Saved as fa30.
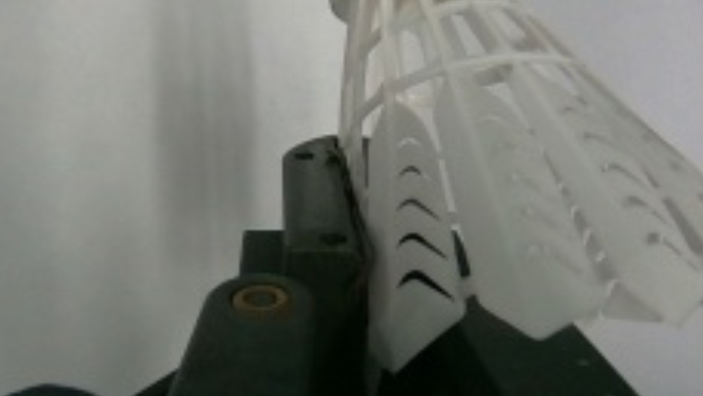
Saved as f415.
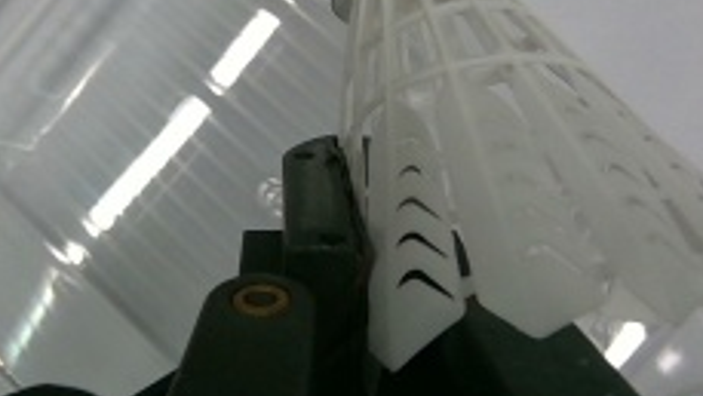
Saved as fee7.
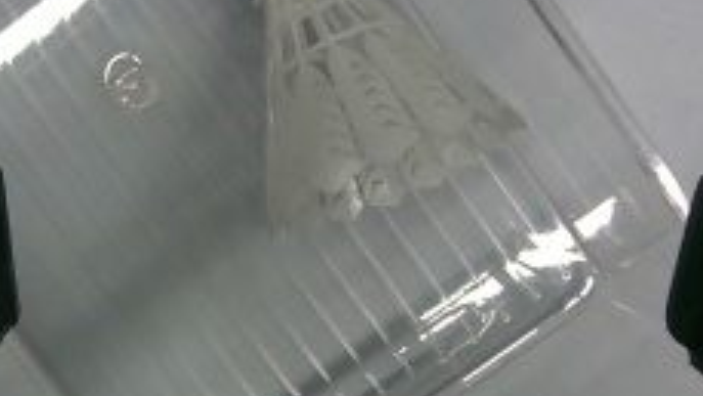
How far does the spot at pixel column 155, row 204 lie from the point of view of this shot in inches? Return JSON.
{"estimate_in": 7.4}
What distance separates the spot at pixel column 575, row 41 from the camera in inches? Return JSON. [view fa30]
{"estimate_in": 8.4}
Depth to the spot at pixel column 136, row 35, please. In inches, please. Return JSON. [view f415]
{"estimate_in": 9.8}
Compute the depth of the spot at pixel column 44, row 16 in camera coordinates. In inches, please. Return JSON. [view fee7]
{"estimate_in": 7.0}
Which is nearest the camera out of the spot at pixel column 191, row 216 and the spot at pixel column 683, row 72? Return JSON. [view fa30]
{"estimate": "spot at pixel column 191, row 216"}
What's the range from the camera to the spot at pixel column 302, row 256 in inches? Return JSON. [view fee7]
{"estimate_in": 7.6}
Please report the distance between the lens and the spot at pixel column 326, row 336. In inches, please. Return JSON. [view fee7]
{"estimate_in": 7.7}
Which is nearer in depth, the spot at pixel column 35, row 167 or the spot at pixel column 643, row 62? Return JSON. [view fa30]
{"estimate": "spot at pixel column 35, row 167"}
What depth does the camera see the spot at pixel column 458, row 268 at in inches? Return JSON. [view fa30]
{"estimate_in": 3.2}
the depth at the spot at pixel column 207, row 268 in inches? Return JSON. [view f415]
{"estimate_in": 9.7}
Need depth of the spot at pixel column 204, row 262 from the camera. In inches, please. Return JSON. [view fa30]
{"estimate_in": 7.6}
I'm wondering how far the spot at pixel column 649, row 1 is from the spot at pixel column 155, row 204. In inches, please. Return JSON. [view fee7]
{"estimate_in": 5.8}
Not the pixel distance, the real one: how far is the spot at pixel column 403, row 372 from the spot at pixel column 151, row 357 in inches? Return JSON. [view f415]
{"estimate_in": 7.6}
